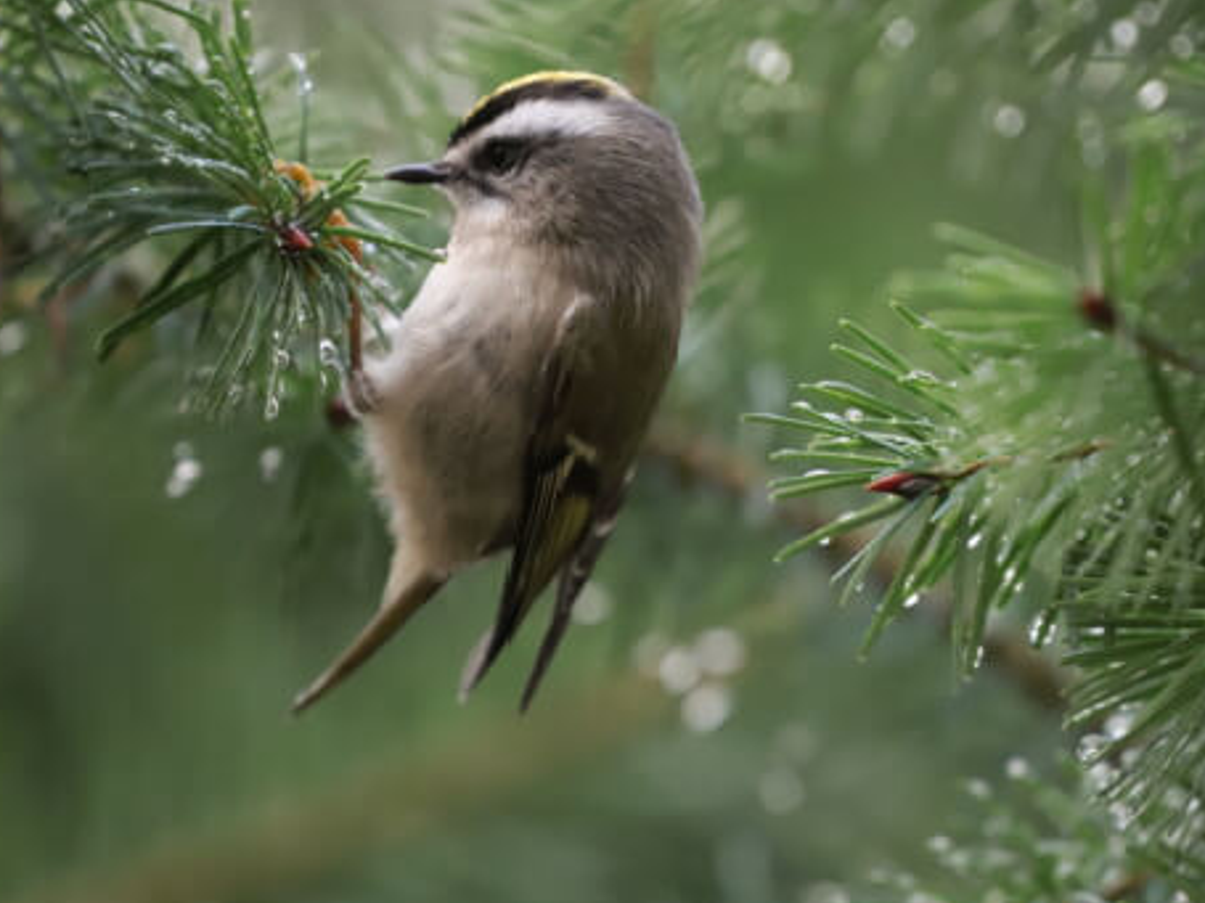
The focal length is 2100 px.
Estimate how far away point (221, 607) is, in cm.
31.8
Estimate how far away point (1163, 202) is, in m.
0.165
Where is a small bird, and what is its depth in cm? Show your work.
Location: (528, 353)
Edges: (464, 692), (602, 78)
Span in the image = √((602 - 464)² + (692 - 78)²) = 629 px
Physical span ≈ 7.5 cm
Depth = focal length · physical span / span in the image = 2100 · 7.5 / 629 = 25.0 cm
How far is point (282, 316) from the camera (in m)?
0.191
